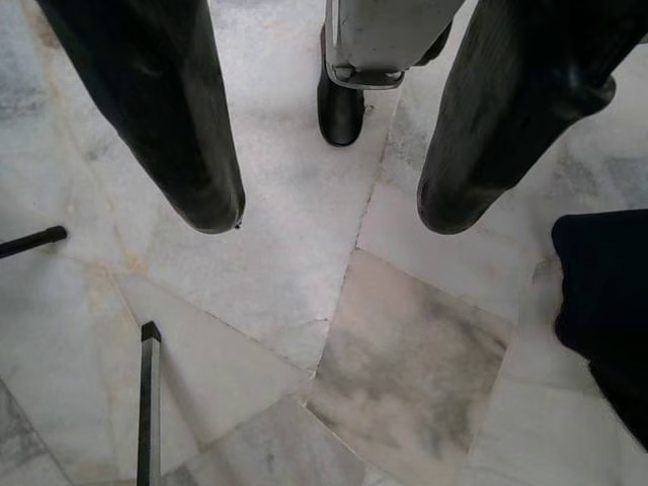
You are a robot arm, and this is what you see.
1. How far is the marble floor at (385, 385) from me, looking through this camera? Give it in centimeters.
68.8
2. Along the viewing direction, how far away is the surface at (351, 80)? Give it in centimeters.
48.3
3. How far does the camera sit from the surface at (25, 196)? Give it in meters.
0.637
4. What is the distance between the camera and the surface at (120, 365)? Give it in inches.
26.6
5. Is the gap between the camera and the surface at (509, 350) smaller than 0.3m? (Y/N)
N
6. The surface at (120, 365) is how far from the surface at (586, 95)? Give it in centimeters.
75.5
